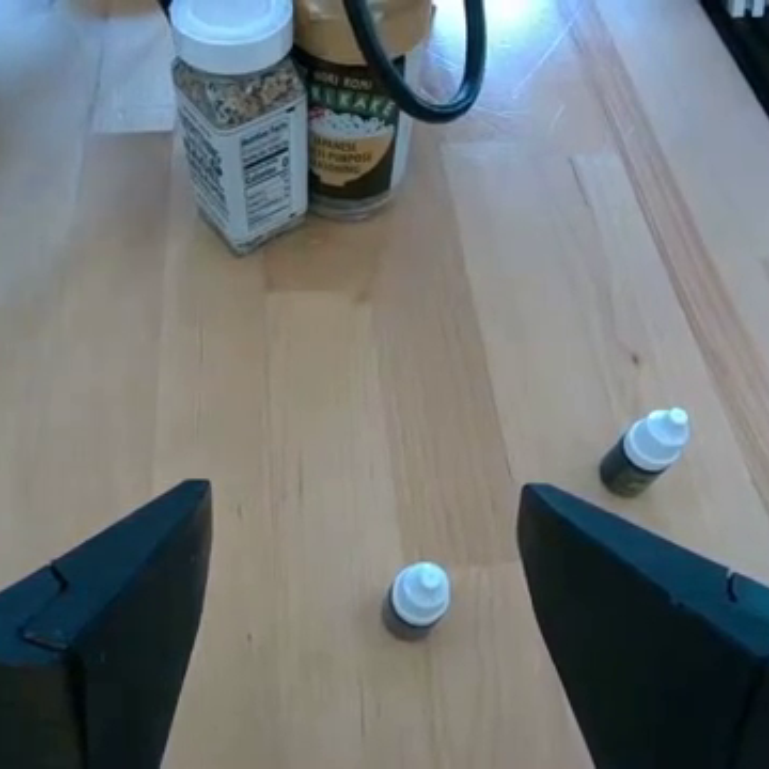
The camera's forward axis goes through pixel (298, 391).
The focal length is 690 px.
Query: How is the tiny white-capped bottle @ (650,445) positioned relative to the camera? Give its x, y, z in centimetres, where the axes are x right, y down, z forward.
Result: (12.2, 1.9, 23.9)
